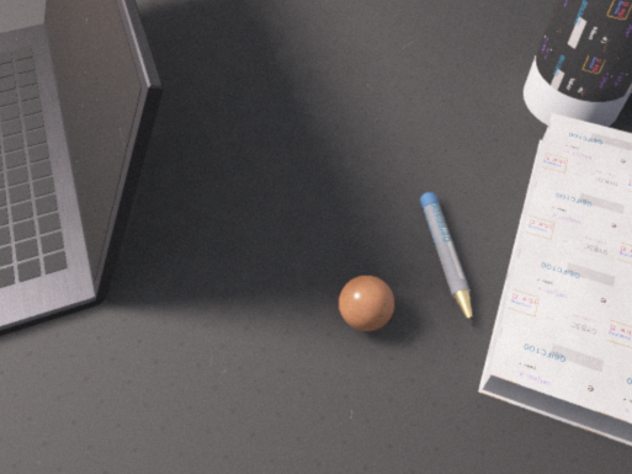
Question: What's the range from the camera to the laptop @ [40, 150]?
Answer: 53.4 centimeters.

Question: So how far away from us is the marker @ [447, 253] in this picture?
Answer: 47.5 centimeters.

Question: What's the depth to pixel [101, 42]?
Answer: 40.4 centimeters.

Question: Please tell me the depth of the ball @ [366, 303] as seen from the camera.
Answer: 42.7 centimeters.

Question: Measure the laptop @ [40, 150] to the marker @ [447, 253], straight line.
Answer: 35.2 centimeters.

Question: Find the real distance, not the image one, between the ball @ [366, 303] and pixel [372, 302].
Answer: 0.4 centimeters.

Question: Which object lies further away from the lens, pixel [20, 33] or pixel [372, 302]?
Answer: Pixel [20, 33].

